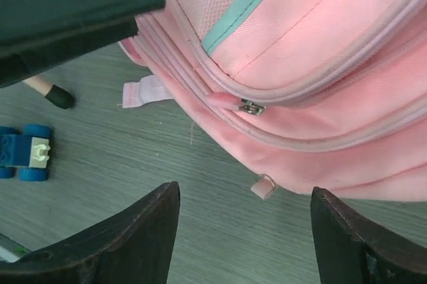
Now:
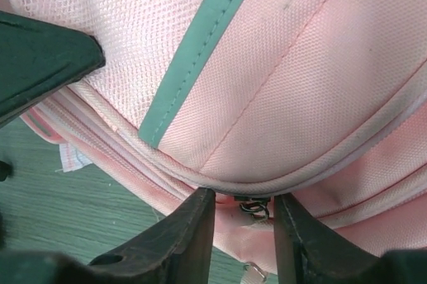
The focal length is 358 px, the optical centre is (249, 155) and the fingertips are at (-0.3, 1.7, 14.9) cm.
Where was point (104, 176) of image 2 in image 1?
[157, 114]
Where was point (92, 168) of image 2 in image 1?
[148, 107]
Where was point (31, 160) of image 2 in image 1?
[94, 96]
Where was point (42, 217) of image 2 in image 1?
[92, 144]
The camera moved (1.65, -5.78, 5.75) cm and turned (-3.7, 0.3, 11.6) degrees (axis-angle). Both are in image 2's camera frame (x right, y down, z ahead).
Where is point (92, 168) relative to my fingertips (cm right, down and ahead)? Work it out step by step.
Same point in image 1: (148, 107)
Lens distortion: small
With the camera's turn undone = (148, 107) rotated by (3.7, -0.3, -11.6) degrees = (135, 105)
Parallax in y = 105 − 168 = -63 px
Pixels from centre = 105 − 155 = -50 px
Depth = (focal length × move down − pixels from centre × move ahead) / parallax = (358 × (-5.78) − (-50) × 5.75) / (-63) = (-2069.24 − (-287.5)) / (-63) = -1781.74 / (-63) = 28.3 cm
Right of the camera ≈ -12.6 cm
Down from the camera ≈ 1.0 cm
Offset = (right, down, depth) − fingertips = (-12.6, 1.0, 28.3) − (-0.3, 1.7, 14.9) = (-12.3, -0.7, 13.4) cm
If I closed now, would that point be between the fingertips? no
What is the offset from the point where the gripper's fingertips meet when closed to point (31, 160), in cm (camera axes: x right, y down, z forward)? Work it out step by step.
Same point in image 1: (94, 96)
Lens distortion: small
With the camera's turn undone = (94, 96) rotated by (3.7, -0.3, -11.6) degrees = (79, 105)
Parallax in y = 105 − 160 = -55 px
Pixels from centre = 105 − 155 = -50 px
Depth = (focal length × move down − pixels from centre × move ahead) / parallax = (358 × (-5.78) − (-50) × 5.75) / (-55) = (-2069.24 − (-287.5)) / (-55) = -1781.74 / (-55) = 32.4 cm
Right of the camera ≈ -19.9 cm
Down from the camera ≈ 0.4 cm
Offset = (right, down, depth) − fingertips = (-19.9, 0.4, 32.4) − (-0.3, 1.7, 14.9) = (-19.6, -1.3, 17.5) cm
If I closed now, would that point be between the fingertips? no
